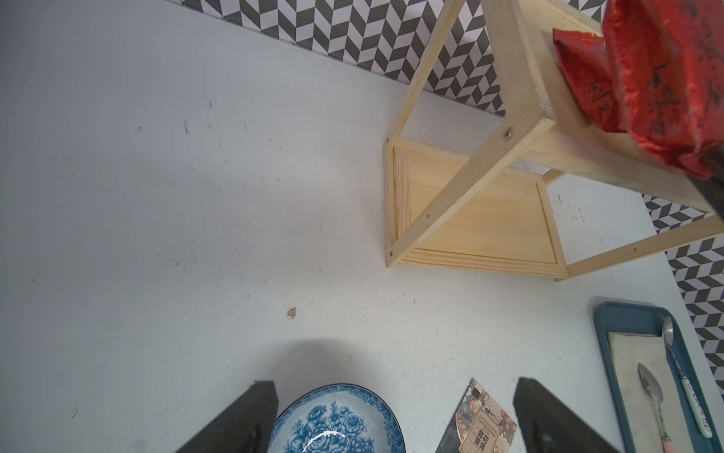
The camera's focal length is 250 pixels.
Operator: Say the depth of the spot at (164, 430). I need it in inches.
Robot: Maybe 8.3 in.
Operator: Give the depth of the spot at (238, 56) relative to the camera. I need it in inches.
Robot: Looks like 14.1 in.
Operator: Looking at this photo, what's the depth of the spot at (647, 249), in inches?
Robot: Around 12.5 in.
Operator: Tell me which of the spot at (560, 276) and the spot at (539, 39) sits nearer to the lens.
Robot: I'd say the spot at (539, 39).
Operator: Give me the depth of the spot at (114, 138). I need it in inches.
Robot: Roughly 10.6 in from the viewpoint.
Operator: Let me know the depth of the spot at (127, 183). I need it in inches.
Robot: The camera is 10.2 in from the spot at (127, 183).
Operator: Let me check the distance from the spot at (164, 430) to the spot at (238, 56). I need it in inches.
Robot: I get 16.4 in.
